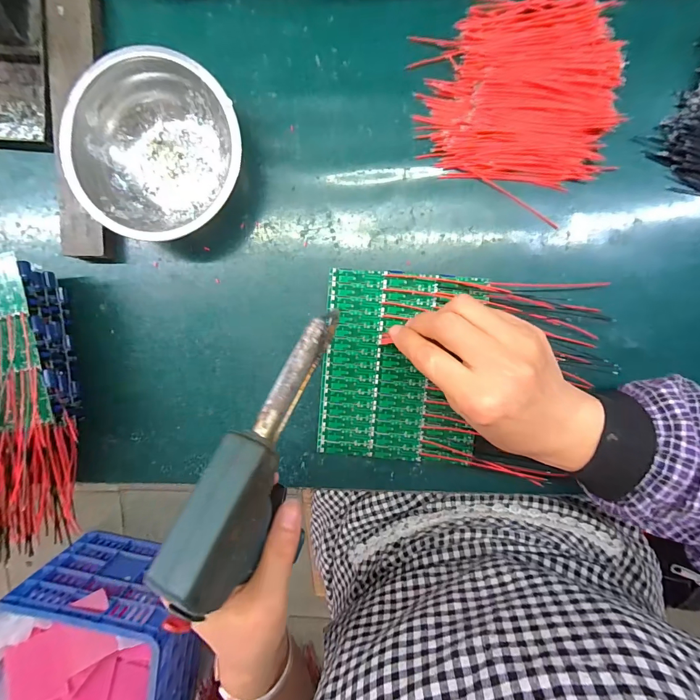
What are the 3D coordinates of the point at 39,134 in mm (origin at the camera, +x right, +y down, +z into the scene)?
(-249, -172, 294)

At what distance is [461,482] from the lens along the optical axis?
0.311 meters

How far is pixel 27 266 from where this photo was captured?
10.57 inches

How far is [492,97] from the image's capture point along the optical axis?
10.87 inches

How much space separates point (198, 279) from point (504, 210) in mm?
256

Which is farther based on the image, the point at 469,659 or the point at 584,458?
the point at 584,458

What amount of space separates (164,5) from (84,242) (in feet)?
0.646

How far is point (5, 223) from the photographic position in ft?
1.015

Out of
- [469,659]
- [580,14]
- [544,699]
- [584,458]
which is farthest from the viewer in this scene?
[580,14]

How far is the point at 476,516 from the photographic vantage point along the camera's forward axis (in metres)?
0.353

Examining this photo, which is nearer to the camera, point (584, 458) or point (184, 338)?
point (584, 458)

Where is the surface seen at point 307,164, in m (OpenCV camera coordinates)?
(-0.035, -0.149, 0.300)

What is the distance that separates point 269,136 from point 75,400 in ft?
0.906

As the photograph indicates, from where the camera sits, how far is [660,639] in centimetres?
20.0

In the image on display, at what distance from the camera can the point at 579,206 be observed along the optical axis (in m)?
0.291

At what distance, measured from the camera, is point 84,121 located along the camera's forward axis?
271 mm

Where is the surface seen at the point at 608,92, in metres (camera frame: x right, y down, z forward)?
(0.187, -0.186, 0.273)

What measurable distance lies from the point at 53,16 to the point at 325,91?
210mm

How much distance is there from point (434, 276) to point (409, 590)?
0.256 meters

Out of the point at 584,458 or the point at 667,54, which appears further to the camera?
the point at 667,54

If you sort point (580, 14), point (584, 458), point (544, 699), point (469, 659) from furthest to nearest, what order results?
point (580, 14) → point (584, 458) → point (469, 659) → point (544, 699)

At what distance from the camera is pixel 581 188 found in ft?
0.949

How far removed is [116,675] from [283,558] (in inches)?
39.62
